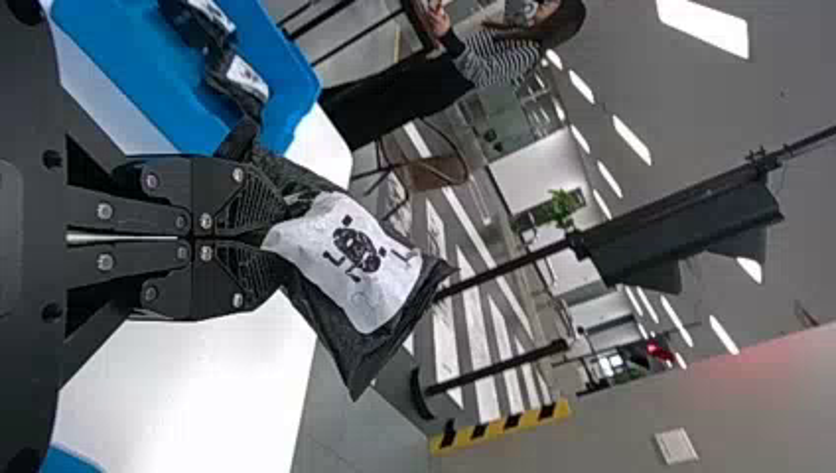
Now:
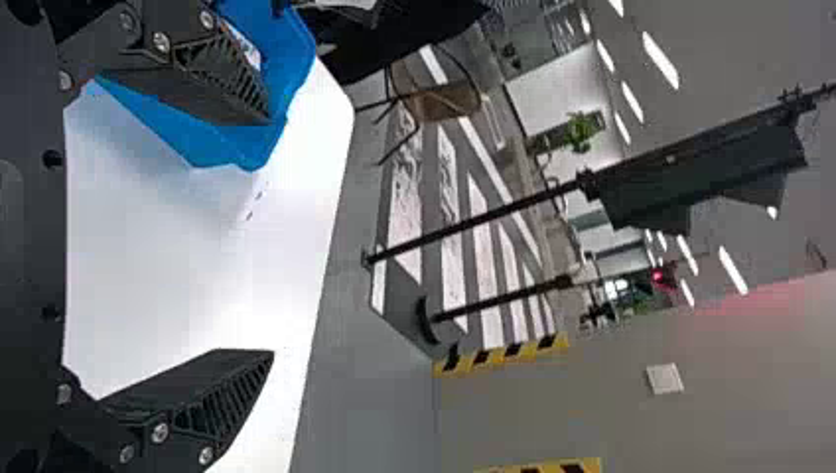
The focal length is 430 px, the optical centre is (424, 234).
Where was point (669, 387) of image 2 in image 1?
[682, 456]
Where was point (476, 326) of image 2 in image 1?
[471, 400]
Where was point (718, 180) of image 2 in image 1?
[702, 235]
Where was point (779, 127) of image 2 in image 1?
[752, 182]
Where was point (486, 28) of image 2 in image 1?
[468, 114]
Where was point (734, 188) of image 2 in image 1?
[718, 243]
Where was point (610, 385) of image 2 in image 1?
[618, 456]
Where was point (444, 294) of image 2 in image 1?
[437, 366]
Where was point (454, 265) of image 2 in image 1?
[446, 336]
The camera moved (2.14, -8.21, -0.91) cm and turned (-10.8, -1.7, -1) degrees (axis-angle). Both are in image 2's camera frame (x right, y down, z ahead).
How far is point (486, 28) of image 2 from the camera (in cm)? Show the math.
Match in image 1: (468, 114)
Lens distortion: small
Corrected for the turn = (468, 114) rotated by (10.8, 1.7, 1) degrees = (488, 21)
Shift in y = 21 - 28 = -7 px, too small to triangulate
Depth by eye: about 854.1 cm
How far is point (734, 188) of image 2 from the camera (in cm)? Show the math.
Match in image 1: (718, 243)
Lens distortion: small
Corrected for the turn = (718, 243) rotated by (10.8, 1.7, 1) degrees = (742, 166)
Shift in y = 166 - 188 = -22 px
Pixels from centre = 166 - 234 = -68 px
Depth = (focal length * move down - pixels from centre * move ahead) / shift = (430 * (-8.21) - (-68) * (-0.91)) / (-22) = (-3530.3 - 61.88) / (-22) = -3592.18 / (-22) = 163.3 cm
